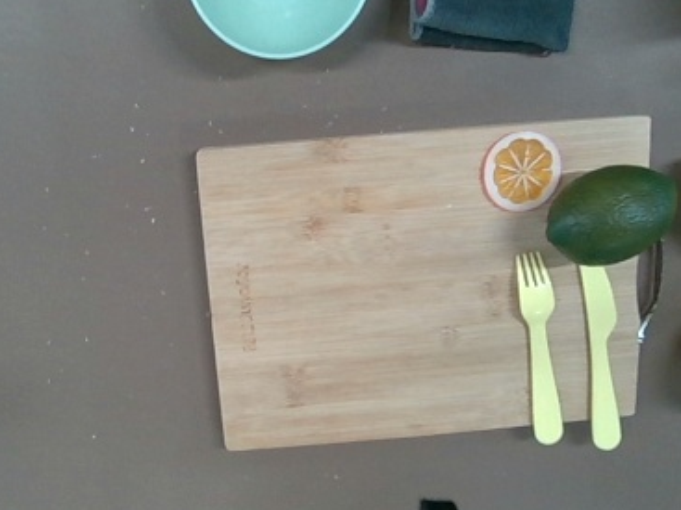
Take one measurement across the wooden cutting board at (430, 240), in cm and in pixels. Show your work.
Physical span ≈ 23.9 cm
Edges: (422, 133), (445, 432)
Span in pixels = √((445 − 422)² + (432 − 133)²) = 300 px
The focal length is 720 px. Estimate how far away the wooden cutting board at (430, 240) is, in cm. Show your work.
Distance = focal length × physical span ÷ span in pixels = 720 × 23.9 ÷ 300 = 57.4 cm
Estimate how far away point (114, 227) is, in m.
0.540
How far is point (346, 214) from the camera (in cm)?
52.7
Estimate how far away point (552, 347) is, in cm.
55.5
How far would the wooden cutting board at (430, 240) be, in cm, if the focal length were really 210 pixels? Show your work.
Distance = focal length × physical span ÷ span in pixels = 210 × 23.9 ÷ 300 = 16.7 cm
